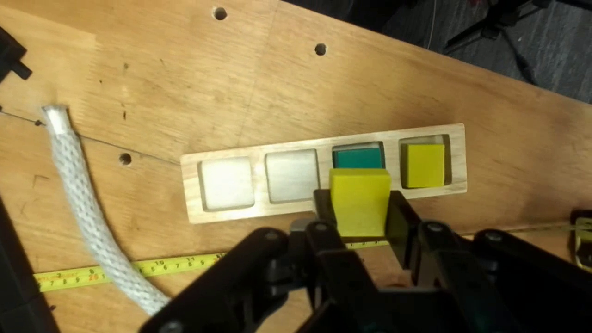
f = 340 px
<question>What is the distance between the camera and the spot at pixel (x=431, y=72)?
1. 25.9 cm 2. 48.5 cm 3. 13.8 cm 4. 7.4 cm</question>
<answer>1</answer>
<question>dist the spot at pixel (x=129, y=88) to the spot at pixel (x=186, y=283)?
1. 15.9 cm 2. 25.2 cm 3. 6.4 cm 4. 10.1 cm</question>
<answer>1</answer>
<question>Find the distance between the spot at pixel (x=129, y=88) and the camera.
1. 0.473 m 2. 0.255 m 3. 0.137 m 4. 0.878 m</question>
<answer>2</answer>
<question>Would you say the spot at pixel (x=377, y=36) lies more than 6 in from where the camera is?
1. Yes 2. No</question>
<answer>1</answer>
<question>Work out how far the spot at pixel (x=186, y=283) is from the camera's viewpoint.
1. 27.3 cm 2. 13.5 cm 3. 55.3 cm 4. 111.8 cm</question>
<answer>1</answer>
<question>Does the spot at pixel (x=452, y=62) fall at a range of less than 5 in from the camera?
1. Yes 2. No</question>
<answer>2</answer>
